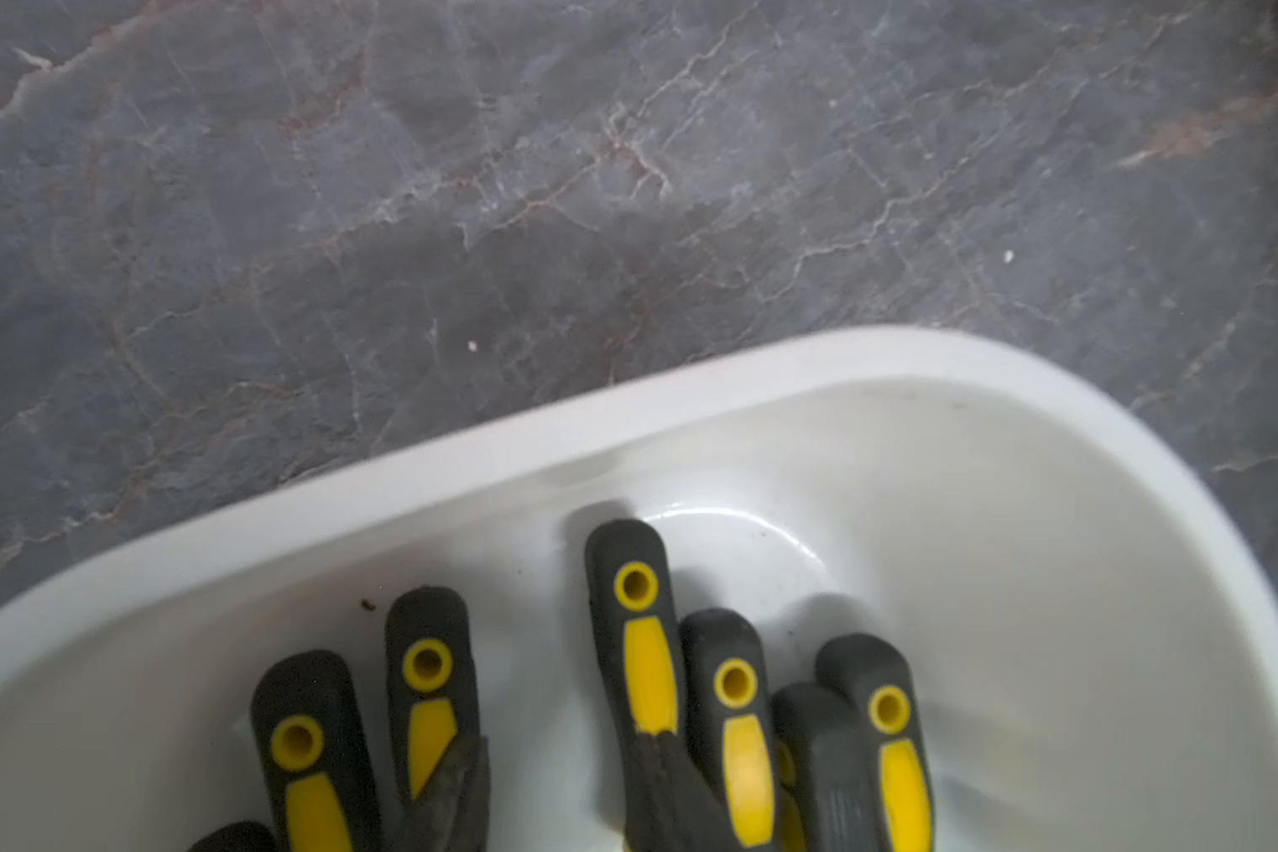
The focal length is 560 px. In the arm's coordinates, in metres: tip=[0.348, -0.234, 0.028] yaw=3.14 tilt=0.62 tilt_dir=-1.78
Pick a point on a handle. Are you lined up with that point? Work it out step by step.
Handle: at (305, 705)
Where the gripper would land, going straight down: (546, 717)
Error right in the image ≈ -0.043 m
Error up in the image ≈ 0.009 m
Image right, in the arm's axes = (cos(yaw), sin(yaw)) = (cos(3.14), sin(3.14)) = (-1.000, 0.002)
Image up, in the arm's axes = (-sin(yaw), cos(yaw)) = (-0.002, -1.000)
Move = error right × image right + error up × image up = -0.043 × (-1.000, 0.002) + 0.009 × (-0.002, -1.000) = (0.043, -0.009) m
Target = tip + move = (0.348, -0.234) + (0.043, -0.009) = (0.391, -0.243) m
Distance to move = √(0.043² + (-0.009)²) = 0.044 m
Lined up (within 0.02 m)? 0.044 ≥ 0.02, so no
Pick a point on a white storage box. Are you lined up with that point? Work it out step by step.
White storage box: at (1138, 743)
Where the gripper would land, going straight down: (546, 717)
Error right in the image ≈ 0.081 m
Error up in the image ≈ 0.007 m (as if seen from straight overhead; perspective puts the point's pixel below the landing spot)
Image right, in the arm's axes = (cos(yaw), sin(yaw)) = (cos(3.14), sin(3.14)) = (-1.000, 0.002)
Image up, in the arm's axes = (-sin(yaw), cos(yaw)) = (-0.002, -1.000)
Move = error right × image right + error up × image up = 0.081 × (-1.000, 0.002) + 0.007 × (-0.002, -1.000) = (-0.081, -0.007) m
Target = tip + move = (0.348, -0.234) + (-0.081, -0.007) = (0.267, -0.241) m
Distance to move = √((-0.081)² + (-0.007)²) = 0.081 m
Lined up (within 0.02 m)? 0.081 ≥ 0.02, so no
